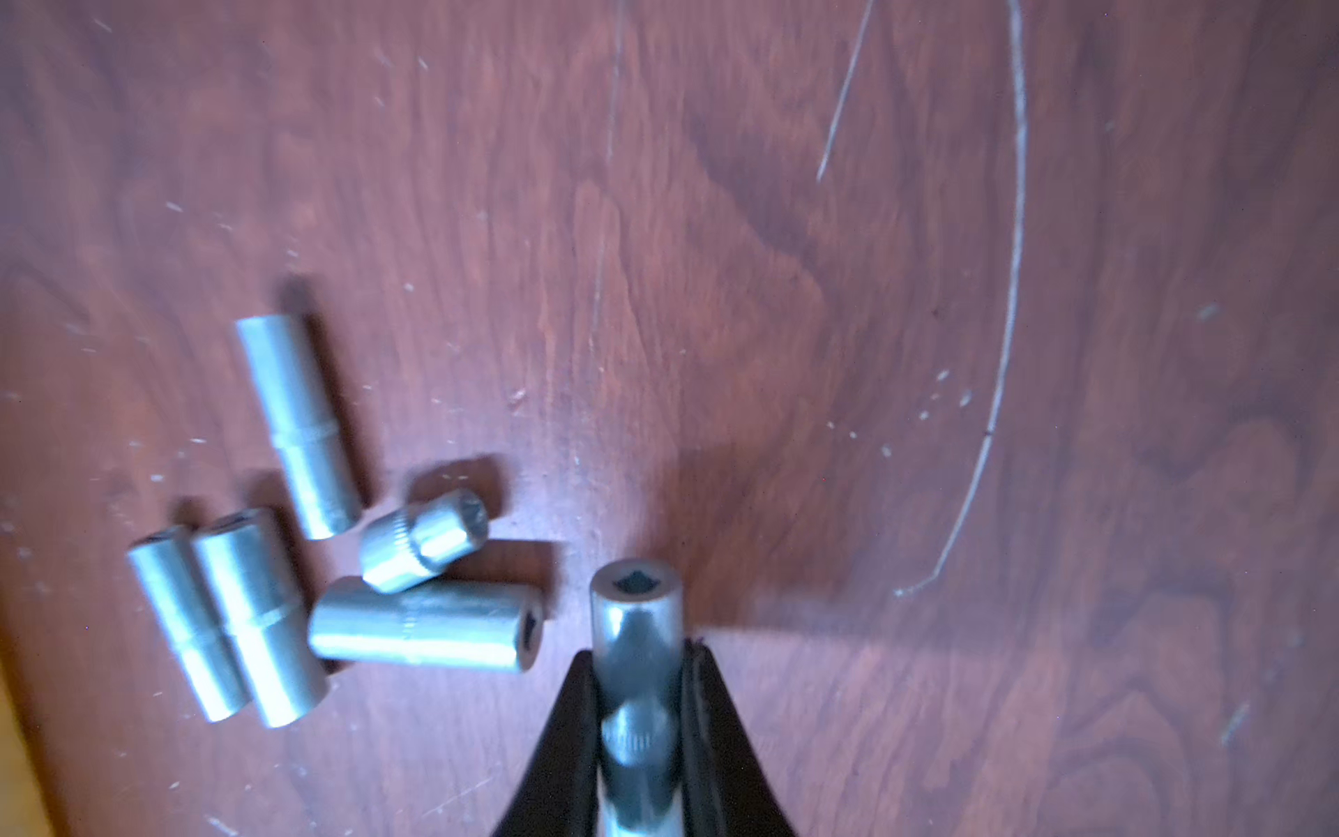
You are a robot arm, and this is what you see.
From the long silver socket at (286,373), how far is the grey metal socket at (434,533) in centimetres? 4.2 cm
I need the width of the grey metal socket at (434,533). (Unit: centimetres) 1.5 cm
